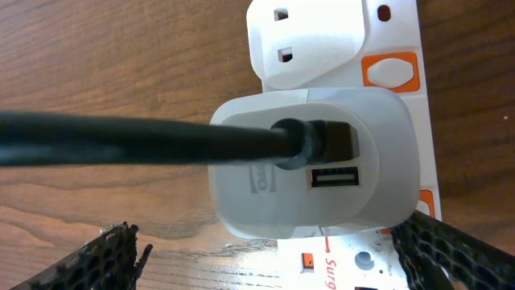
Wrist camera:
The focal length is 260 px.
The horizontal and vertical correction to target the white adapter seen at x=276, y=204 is 1 centimetre right and 2 centimetres up.
